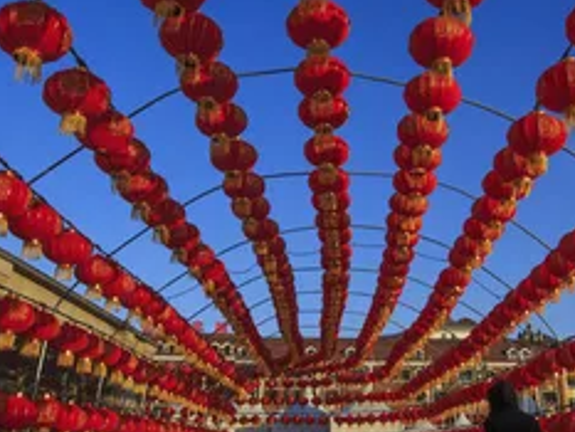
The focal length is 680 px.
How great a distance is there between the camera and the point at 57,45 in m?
6.50

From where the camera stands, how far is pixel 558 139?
8153 mm

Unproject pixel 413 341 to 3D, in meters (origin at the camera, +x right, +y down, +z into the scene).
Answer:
(4.13, 4.03, 21.88)

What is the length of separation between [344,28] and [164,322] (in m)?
11.6

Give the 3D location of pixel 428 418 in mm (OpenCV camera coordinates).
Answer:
(5775, 8140, 27483)

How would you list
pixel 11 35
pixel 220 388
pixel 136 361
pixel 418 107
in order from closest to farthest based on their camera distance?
1. pixel 11 35
2. pixel 418 107
3. pixel 136 361
4. pixel 220 388

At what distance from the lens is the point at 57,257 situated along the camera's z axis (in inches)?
405

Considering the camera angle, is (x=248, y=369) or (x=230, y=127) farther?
(x=248, y=369)

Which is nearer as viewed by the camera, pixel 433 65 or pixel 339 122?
pixel 433 65

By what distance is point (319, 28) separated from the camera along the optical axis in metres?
6.59

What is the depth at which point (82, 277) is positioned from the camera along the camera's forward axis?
11.5m

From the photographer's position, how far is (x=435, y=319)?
61.8ft

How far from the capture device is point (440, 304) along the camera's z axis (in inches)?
698

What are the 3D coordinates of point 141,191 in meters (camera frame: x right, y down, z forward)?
(-2.18, -0.40, 10.48)

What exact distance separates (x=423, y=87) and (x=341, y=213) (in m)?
5.95

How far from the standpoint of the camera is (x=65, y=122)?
7513 mm

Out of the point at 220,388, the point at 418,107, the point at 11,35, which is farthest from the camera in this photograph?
the point at 220,388

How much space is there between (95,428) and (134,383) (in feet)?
11.9

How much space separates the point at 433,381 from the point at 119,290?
48.3 ft

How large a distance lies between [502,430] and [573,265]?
5286 millimetres

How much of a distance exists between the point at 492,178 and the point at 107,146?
547 cm

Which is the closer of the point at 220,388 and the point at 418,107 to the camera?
the point at 418,107

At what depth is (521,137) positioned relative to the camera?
27.0 feet
